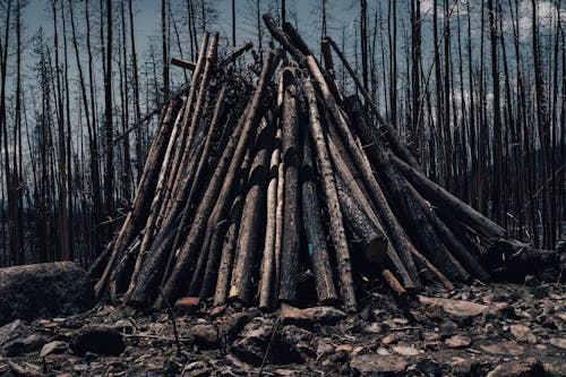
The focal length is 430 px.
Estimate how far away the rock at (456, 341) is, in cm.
323.1
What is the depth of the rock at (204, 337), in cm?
336.1
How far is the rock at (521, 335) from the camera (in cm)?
339.6
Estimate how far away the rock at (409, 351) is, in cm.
315.0
